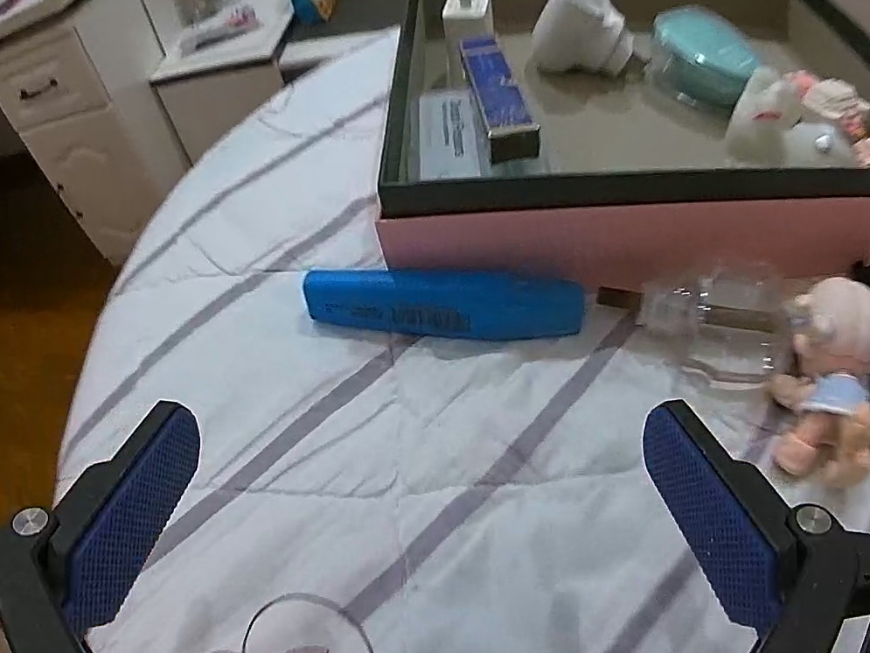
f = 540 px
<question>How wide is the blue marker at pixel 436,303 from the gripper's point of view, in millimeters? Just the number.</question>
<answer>24</answer>
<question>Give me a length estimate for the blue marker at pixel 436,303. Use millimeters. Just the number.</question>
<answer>103</answer>
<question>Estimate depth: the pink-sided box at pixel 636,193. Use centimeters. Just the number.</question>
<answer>16.6</answer>
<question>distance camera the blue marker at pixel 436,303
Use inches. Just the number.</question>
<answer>7.5</answer>
